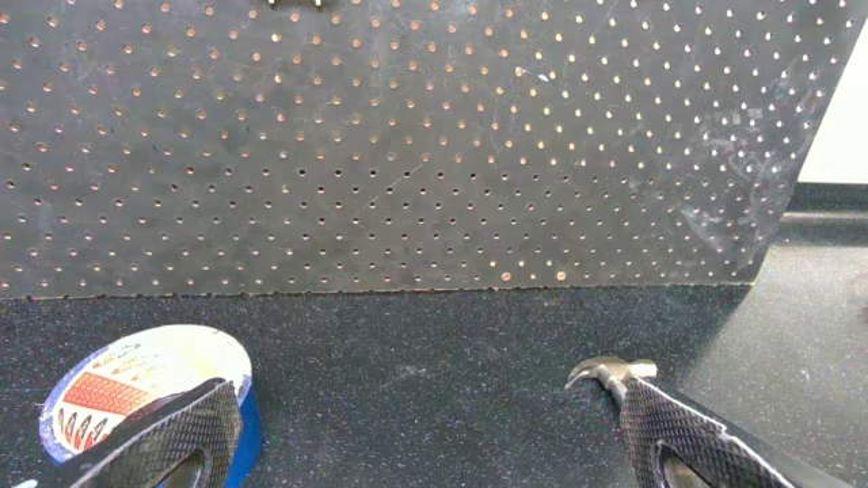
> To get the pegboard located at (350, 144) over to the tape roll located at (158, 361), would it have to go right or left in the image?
left
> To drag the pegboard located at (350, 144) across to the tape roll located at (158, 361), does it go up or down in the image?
down
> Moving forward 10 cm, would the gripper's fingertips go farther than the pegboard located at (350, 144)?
no
